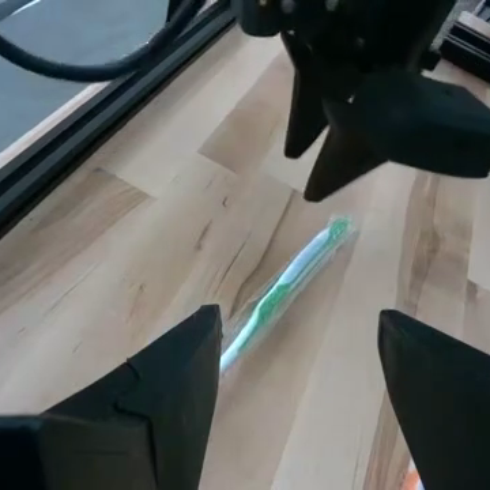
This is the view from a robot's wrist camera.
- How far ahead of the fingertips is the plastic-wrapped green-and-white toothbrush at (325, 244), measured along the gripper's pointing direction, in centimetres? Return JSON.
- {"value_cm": 18.8}
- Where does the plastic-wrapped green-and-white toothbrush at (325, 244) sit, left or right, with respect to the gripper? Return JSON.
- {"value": "right"}
